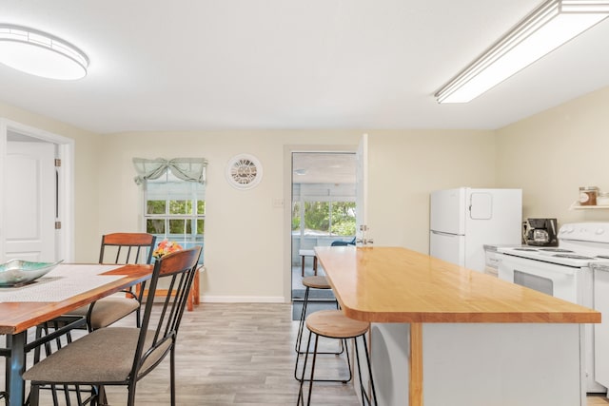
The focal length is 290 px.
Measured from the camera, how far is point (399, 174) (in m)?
3.93

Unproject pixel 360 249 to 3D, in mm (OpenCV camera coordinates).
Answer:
(489, 409, 2574)

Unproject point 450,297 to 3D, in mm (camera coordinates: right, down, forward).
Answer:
(528, 340, 1060)

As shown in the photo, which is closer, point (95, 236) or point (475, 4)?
point (475, 4)

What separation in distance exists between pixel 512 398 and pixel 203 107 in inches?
125

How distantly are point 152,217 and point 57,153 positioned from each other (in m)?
1.30

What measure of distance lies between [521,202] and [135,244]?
3.89 meters

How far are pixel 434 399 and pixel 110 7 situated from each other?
2249mm

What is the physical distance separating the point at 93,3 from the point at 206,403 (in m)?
2.37

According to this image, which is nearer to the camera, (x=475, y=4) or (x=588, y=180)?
(x=475, y=4)

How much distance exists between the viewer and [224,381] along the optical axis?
2109 mm

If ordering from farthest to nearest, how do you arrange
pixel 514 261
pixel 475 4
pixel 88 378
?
pixel 514 261 → pixel 475 4 → pixel 88 378

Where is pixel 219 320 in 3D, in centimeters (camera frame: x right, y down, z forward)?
(-95, 132, 327)

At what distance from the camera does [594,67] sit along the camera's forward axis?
7.00 ft

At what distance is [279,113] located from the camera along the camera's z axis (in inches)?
127

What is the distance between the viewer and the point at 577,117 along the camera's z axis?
2703 mm

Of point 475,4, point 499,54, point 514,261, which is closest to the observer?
point 475,4

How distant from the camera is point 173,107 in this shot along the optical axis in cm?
307

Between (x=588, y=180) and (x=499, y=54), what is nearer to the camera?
(x=499, y=54)

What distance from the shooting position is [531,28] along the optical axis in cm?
158

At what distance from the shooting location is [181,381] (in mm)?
2100

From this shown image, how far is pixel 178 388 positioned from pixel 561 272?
2.75 metres

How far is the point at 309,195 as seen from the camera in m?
7.88
